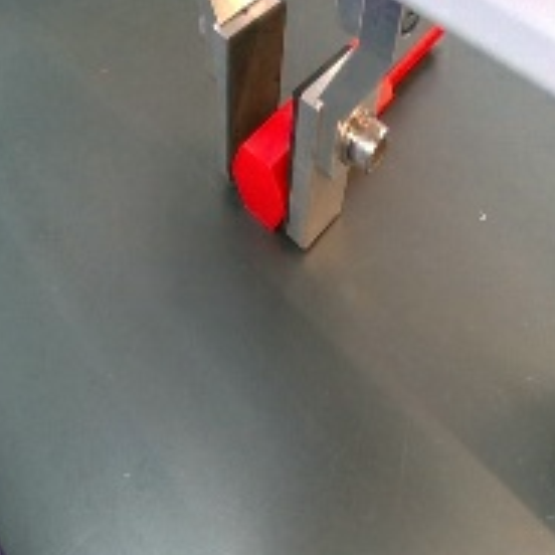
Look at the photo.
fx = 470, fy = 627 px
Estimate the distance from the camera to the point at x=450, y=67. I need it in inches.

7.3 in.

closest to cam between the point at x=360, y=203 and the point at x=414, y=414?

The point at x=414, y=414.

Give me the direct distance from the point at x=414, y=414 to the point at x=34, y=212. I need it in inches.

4.9 in.

